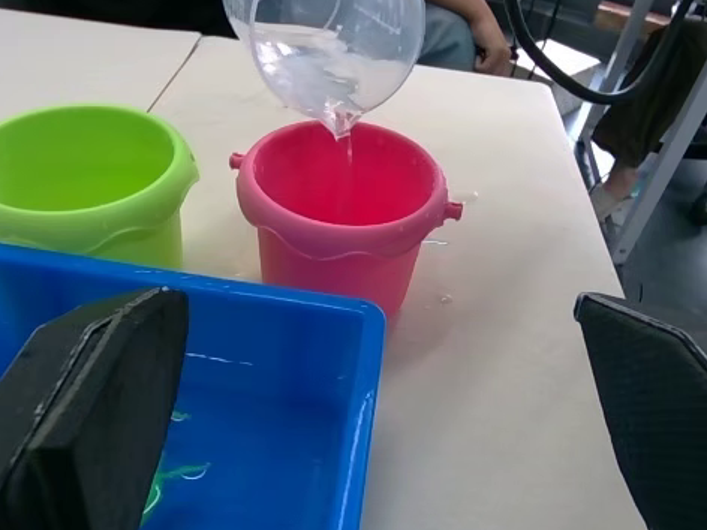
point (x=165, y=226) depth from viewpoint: 30.6 cm.
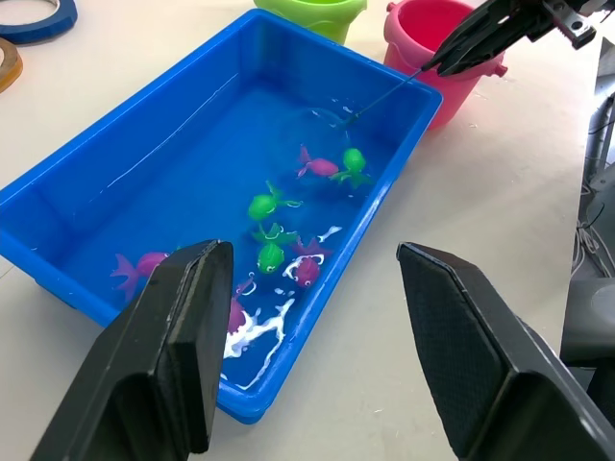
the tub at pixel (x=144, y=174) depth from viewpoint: 28.6 cm.
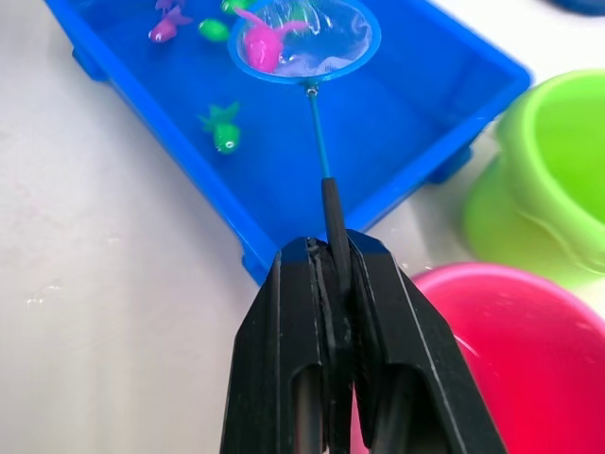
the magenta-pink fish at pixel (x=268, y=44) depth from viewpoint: 18.7 cm.
